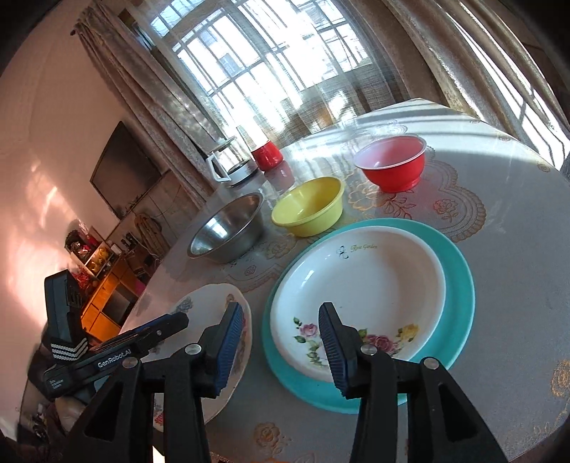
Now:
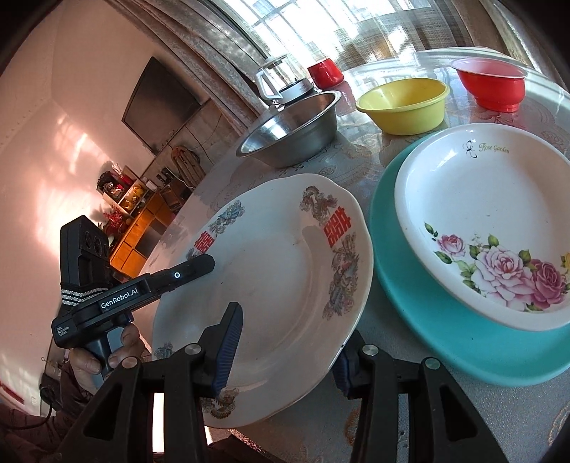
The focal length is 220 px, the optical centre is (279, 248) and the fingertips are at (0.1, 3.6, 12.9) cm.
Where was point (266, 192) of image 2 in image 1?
[205, 294]
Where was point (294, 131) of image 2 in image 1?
[224, 242]
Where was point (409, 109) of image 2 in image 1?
[306, 220]
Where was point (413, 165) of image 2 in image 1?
[291, 276]
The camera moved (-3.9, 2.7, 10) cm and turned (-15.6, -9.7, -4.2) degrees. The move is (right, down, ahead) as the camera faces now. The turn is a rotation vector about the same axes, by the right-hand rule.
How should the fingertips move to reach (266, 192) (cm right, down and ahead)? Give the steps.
In image 1: (205, 294)
Lens distortion: too large to triangulate
Estimated depth ≈ 19.9 cm
Right of the camera = (x − centre x) × depth ÷ focal length = (266 − 279) × 19.9 ÷ 220 = -1.2 cm
Down from the camera = (y − centre y) × depth ÷ focal length = (192 − 248) × 19.9 ÷ 220 = -5.1 cm
From the fingertips = (right, down, depth) − fingertips = (-1.2, -5.1, 19.9) − (0.1, 3.6, 12.9) = (-1.3, -8.7, 7.0) cm
Would closing now pinch that exact spot? no
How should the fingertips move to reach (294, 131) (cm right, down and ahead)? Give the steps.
In image 1: (224, 242)
Lens distortion: too large to triangulate
Estimated depth ≈ 22.1 cm
Right of the camera ≈ 1.6 cm
Down from the camera ≈ -13.1 cm
From the fingertips = (right, down, depth) − fingertips = (1.6, -13.1, 22.1) − (0.1, 3.6, 12.9) = (1.5, -16.7, 9.2) cm
Would closing now pinch that exact spot? no
